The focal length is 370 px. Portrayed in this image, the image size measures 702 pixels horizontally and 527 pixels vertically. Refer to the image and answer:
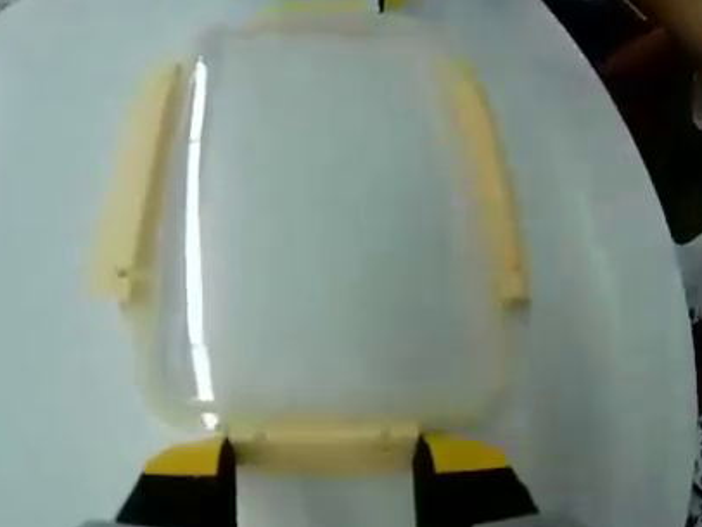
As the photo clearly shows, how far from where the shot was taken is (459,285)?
0.448ft

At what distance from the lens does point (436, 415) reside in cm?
12.3

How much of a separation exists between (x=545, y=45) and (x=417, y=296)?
194 mm

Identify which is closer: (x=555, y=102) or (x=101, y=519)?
(x=101, y=519)

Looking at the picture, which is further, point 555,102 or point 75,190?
point 555,102

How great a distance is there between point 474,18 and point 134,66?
210 millimetres

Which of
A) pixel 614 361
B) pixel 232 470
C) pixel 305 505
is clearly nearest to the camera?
pixel 232 470

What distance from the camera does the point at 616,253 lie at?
14.6 cm

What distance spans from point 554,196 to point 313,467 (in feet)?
0.507

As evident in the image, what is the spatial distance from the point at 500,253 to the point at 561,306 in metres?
0.036

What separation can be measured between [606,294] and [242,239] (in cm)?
16.3

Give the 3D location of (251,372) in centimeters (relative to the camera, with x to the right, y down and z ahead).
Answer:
(-3.5, 3.9, 12.3)

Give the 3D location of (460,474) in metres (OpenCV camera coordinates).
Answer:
(0.030, 0.054, 0.081)

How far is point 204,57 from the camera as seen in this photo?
0.535ft

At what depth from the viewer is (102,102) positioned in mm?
154

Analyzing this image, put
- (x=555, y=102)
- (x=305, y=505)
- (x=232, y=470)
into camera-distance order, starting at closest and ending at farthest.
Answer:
(x=232, y=470) < (x=305, y=505) < (x=555, y=102)

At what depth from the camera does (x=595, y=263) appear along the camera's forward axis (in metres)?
0.144

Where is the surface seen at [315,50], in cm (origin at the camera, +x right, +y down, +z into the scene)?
(-1.6, -11.1, 16.6)

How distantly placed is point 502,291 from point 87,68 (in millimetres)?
265

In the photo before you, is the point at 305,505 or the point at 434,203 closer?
the point at 305,505

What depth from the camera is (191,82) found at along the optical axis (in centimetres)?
15.8

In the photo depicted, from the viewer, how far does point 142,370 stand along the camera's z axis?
120 mm

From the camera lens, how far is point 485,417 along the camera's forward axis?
124 millimetres
